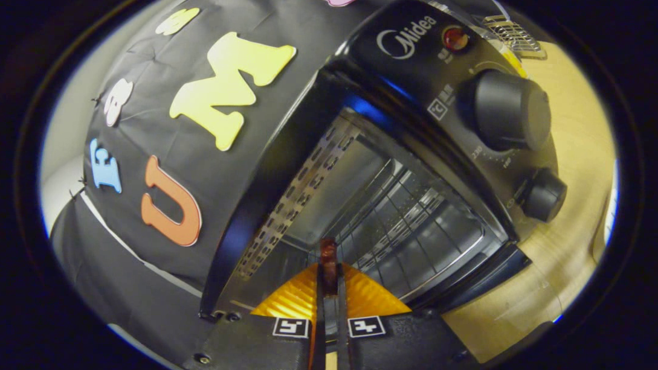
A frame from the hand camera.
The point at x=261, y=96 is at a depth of 42.3 centimetres.
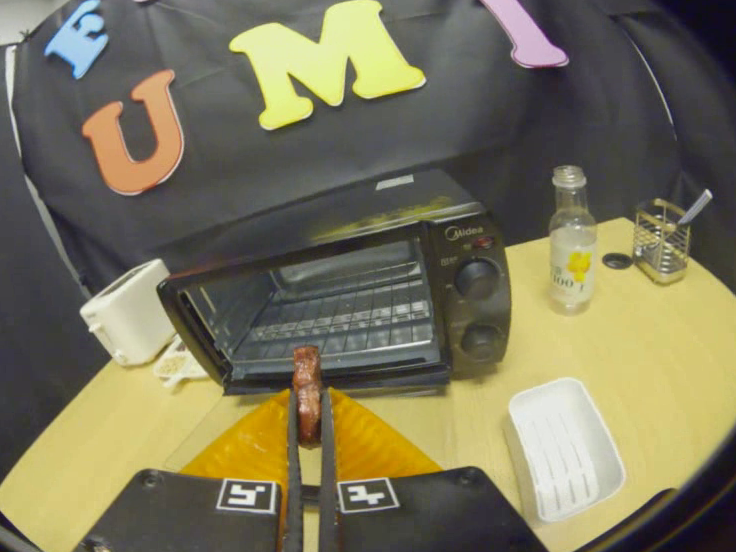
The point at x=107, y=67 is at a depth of 43.8 centimetres.
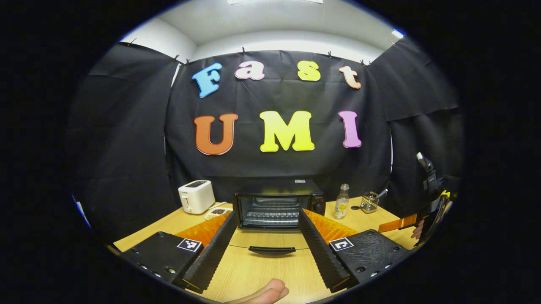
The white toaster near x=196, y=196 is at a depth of 54.4 centimetres.
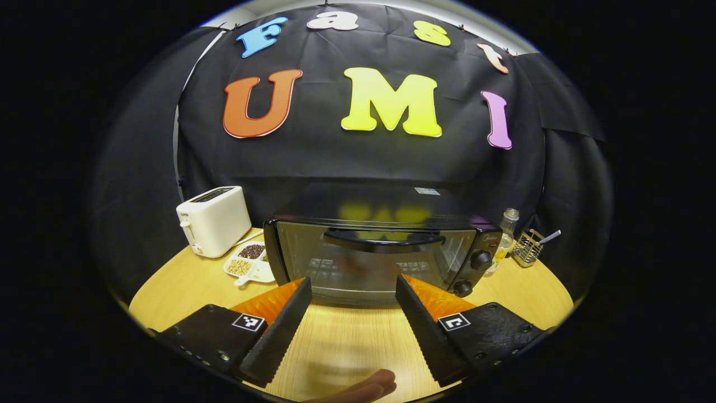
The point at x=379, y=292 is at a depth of 24.7 centimetres.
